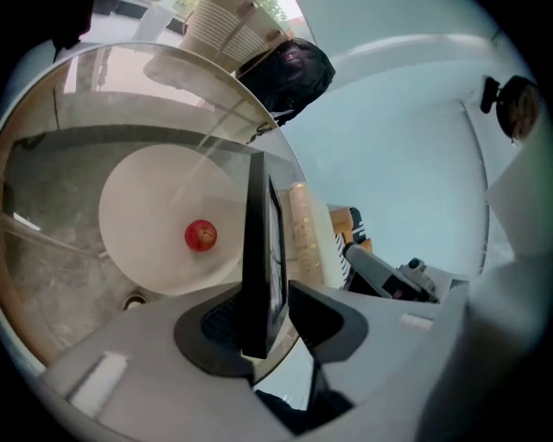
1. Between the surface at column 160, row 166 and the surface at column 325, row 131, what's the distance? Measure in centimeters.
approximately 133.0 centimeters
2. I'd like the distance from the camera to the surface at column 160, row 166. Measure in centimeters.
approximately 26.1 centimeters
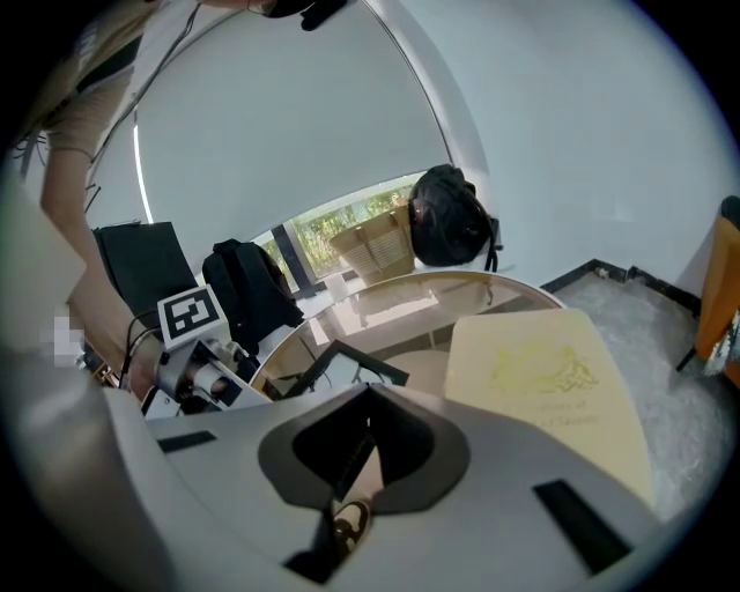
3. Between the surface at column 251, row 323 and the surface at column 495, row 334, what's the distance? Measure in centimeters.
approximately 73.3 centimeters
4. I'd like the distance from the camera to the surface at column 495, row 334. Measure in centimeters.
approximately 16.5 centimeters
